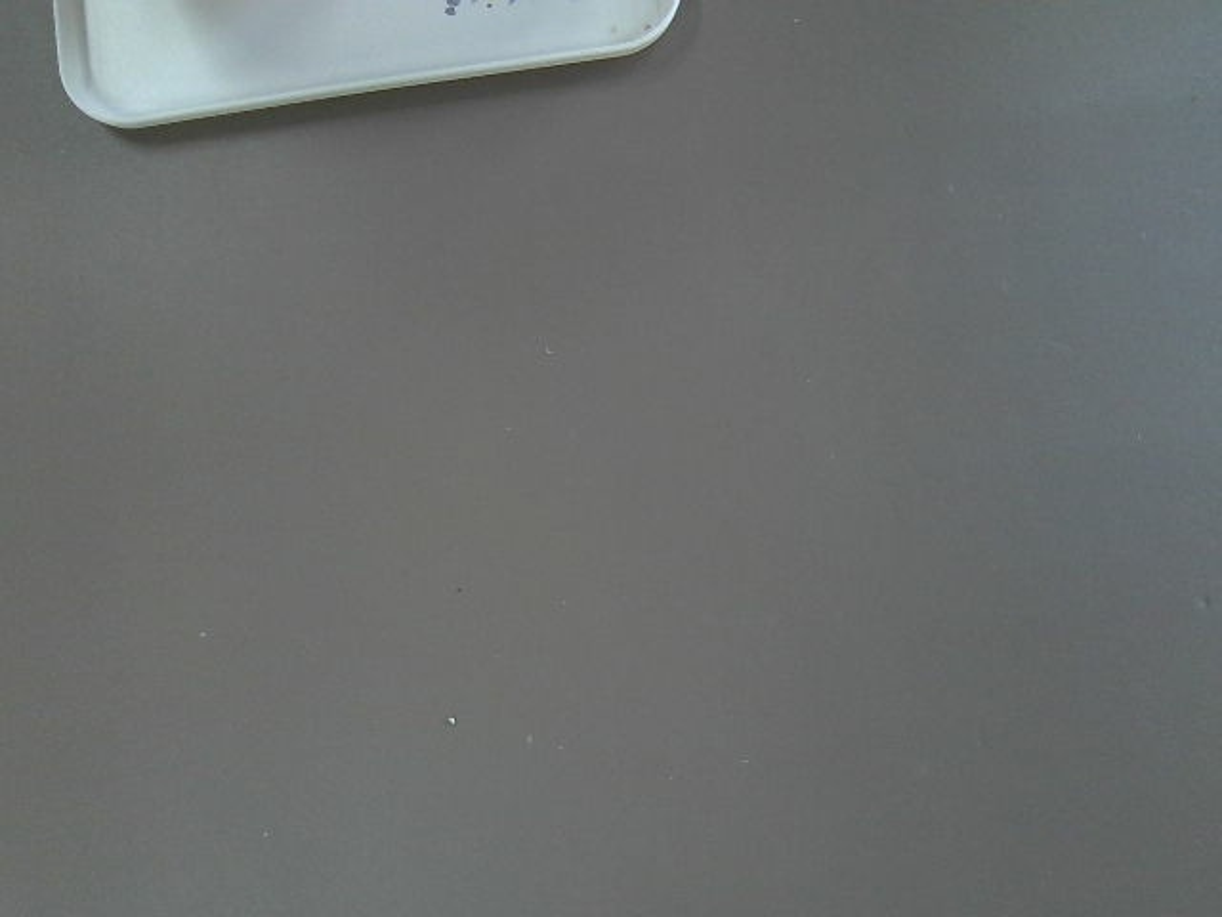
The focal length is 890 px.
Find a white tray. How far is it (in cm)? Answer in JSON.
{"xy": [363, 56], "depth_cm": 43.2}
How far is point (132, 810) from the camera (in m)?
0.414
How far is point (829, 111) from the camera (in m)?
0.431
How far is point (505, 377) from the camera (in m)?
0.425
